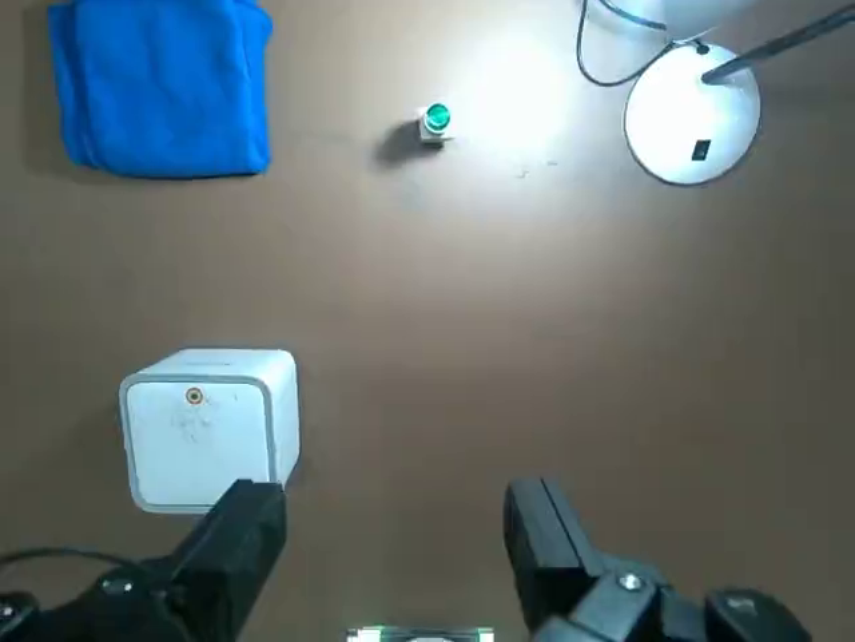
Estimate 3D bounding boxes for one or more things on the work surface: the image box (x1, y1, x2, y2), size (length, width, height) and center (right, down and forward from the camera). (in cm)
1. white plastic box: [119, 349, 299, 514]; [15.1, 14.9, 12.2]; [-22.0, 10.8, 56.1] cm

